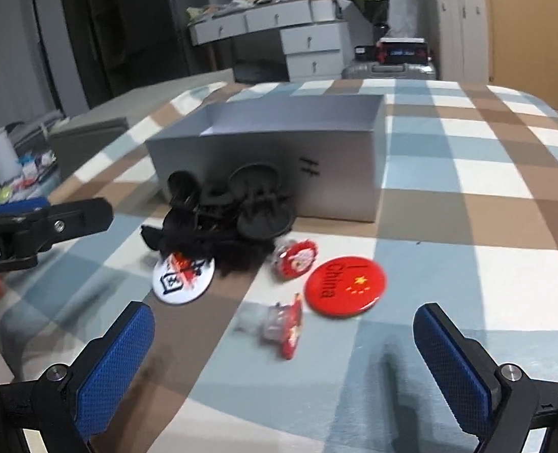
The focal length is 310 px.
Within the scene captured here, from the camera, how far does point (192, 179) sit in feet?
0.633

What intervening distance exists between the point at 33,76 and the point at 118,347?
142.62 inches

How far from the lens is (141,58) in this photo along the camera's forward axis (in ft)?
6.162

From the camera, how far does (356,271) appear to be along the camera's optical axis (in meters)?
0.161

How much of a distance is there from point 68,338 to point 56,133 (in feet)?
2.331

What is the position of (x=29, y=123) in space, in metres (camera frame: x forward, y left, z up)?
(1.397, 1.542, 0.611)

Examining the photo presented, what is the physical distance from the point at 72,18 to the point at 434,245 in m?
3.140

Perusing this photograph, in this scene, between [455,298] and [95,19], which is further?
[95,19]

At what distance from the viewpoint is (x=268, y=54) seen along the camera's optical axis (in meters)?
2.012

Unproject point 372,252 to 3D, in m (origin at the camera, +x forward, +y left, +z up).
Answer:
(0.180, -0.055, -0.016)

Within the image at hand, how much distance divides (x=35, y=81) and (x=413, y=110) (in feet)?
11.655

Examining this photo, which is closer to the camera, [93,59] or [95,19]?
[95,19]

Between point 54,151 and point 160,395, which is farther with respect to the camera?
point 54,151

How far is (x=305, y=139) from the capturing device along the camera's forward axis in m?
0.183

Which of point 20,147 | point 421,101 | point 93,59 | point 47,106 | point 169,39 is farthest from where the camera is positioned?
point 47,106

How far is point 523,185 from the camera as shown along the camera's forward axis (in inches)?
8.00

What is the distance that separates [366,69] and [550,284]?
145.8cm

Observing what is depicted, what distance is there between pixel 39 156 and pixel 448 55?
6.284 feet

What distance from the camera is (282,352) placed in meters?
0.137

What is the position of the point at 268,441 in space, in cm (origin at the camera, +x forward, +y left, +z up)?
(10.3, 0.5, -8.5)

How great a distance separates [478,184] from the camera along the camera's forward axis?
21.6 centimetres

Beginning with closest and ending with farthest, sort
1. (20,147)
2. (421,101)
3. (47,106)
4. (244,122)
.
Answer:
(244,122) → (421,101) → (20,147) → (47,106)

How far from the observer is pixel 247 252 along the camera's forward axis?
0.660 feet
